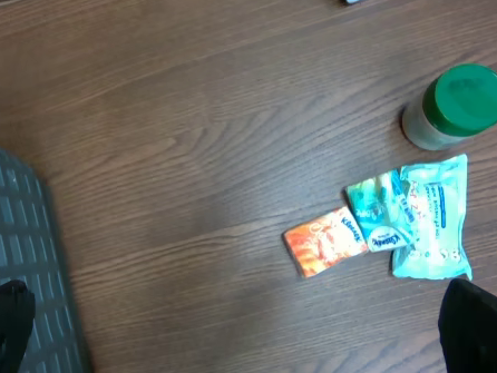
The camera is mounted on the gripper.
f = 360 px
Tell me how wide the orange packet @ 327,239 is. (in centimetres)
4.8 cm
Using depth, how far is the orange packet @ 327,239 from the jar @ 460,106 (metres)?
Somewhere around 0.177 m.
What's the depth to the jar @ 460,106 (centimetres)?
33.1 cm.
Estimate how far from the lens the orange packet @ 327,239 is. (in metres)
Approximately 0.374 m.
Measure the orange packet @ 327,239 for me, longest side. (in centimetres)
Looks like 7.3 cm.
